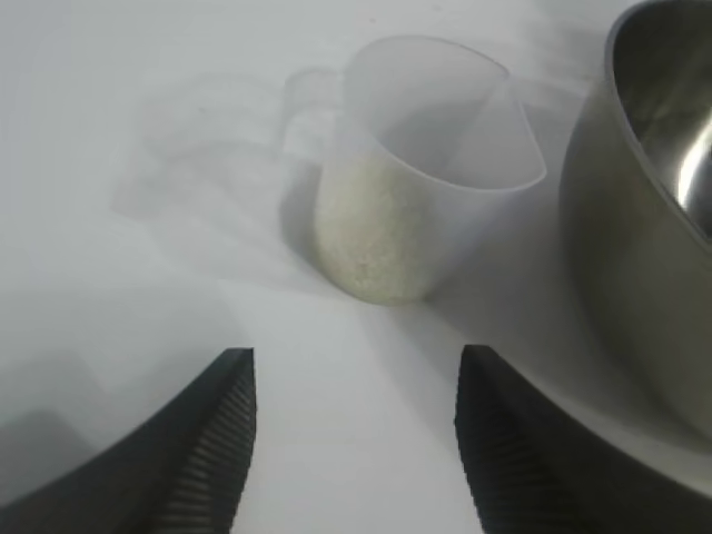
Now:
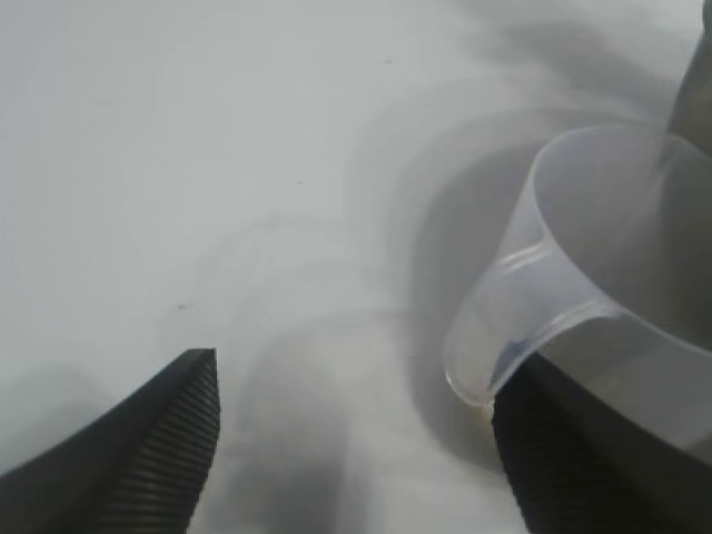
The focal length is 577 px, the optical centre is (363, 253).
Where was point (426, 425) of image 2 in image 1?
[291, 222]
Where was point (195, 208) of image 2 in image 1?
[211, 52]
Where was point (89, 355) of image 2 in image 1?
[100, 107]
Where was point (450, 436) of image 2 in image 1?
[302, 232]
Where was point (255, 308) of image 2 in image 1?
[218, 122]
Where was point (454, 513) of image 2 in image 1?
[277, 266]
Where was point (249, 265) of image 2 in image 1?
[229, 98]
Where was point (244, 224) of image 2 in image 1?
[240, 73]
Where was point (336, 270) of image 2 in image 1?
[288, 122]
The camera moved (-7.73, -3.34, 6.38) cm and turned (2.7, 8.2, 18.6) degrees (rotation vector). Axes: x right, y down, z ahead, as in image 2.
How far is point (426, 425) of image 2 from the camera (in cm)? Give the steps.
In image 1: (291, 222)
Lens distortion: small
Corrected for the turn = (291, 222) rotated by (-2.7, -8.2, -18.6) degrees = (205, 287)
Parallax in x = 205 - 426 = -221 px
Pixels from centre = 205 - 363 = -158 px
Depth = (focal length * move right - pixels from centre * move ahead) / parallax = (577 * (-7.73) - (-158) * 6.38) / (-221) = (-4460.21 - (-1008.04)) / (-221) = -3452.17 / (-221) = 15.6 cm
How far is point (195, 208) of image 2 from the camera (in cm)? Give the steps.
In image 1: (211, 52)
Lens distortion: small
Corrected for the turn = (211, 52) rotated by (-2.7, -8.2, -18.6) degrees = (67, 146)
Parallax in x = 67 - 195 = -128 px
Pixels from centre = 67 - 363 = -296 px
Depth = (focal length * move right - pixels from centre * move ahead) / parallax = (577 * (-7.73) - (-296) * 6.38) / (-128) = (-4460.21 - (-1888.48)) / (-128) = -2571.73 / (-128) = 20.1 cm
